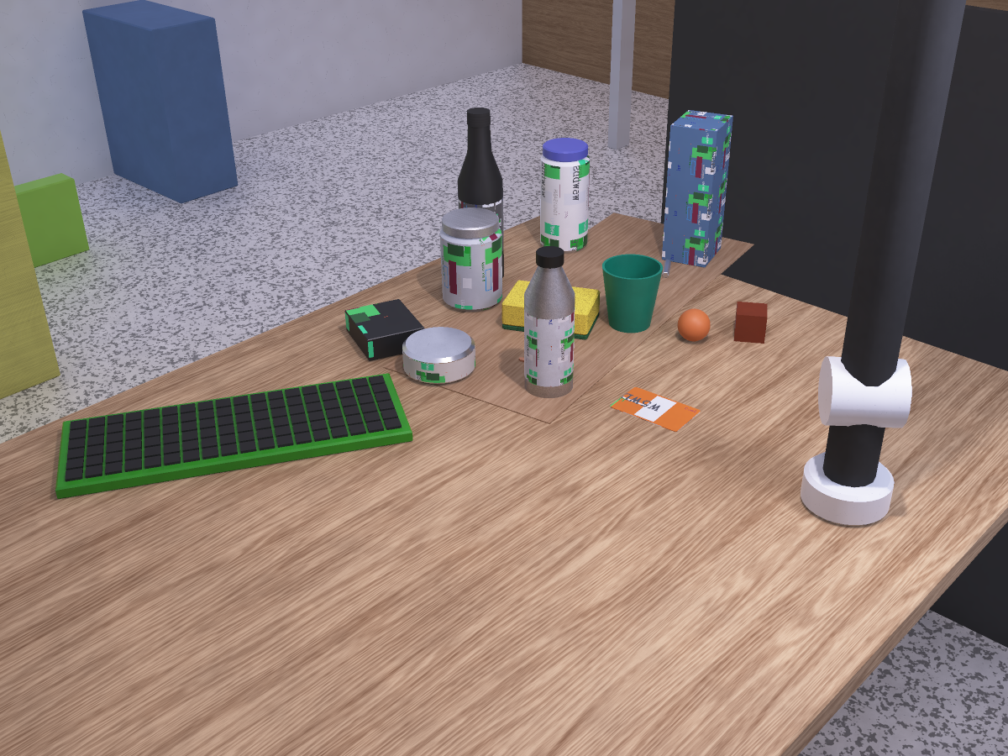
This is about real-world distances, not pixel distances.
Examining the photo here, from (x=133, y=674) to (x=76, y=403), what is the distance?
5.839ft

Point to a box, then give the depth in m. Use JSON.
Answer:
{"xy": [696, 187], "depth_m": 1.500}

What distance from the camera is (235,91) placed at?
406.2 centimetres

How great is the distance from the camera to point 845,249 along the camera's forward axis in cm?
176.5

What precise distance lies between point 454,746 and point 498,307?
0.724 m

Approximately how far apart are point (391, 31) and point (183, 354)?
2.214 meters

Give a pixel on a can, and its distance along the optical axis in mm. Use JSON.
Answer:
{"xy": [438, 355], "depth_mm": 1271}

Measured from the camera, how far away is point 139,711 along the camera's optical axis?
863 millimetres

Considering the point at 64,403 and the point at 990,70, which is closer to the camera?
the point at 990,70

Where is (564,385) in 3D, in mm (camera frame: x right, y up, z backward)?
(68, -8, -1252)

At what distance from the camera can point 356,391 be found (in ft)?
4.073

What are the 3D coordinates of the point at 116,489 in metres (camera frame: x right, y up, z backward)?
(-0.388, -0.111, -1.114)

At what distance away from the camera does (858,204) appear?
1.720m

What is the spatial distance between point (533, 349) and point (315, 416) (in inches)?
9.79

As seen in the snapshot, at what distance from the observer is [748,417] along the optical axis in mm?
1217

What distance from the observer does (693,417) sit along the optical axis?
1.218 meters

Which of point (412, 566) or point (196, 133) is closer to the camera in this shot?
point (412, 566)

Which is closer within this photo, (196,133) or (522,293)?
(522,293)

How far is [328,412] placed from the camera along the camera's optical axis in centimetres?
120.4
